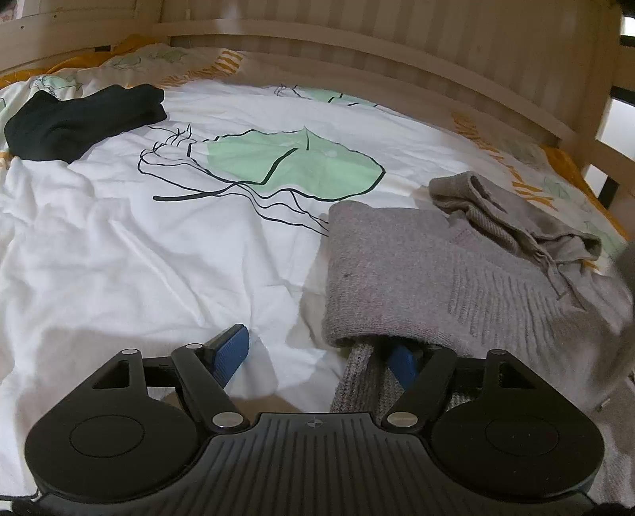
The bare duvet at (119, 246) sits 15.8 cm from the camera.
The distance of the spot at (247, 141) from the bare duvet at (119, 246) is about 24.9 cm.
Along the camera's viewing axis, the spot at (407, 276) is 14.5 cm out.
